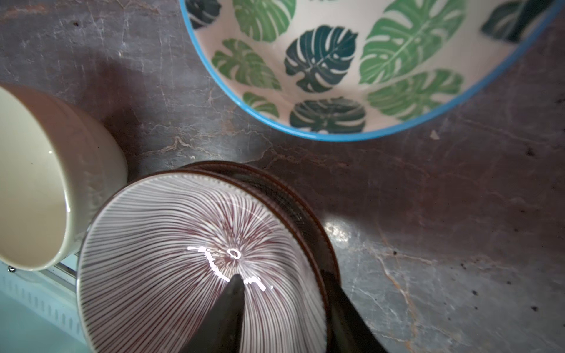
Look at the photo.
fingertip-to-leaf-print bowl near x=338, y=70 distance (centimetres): 10.7
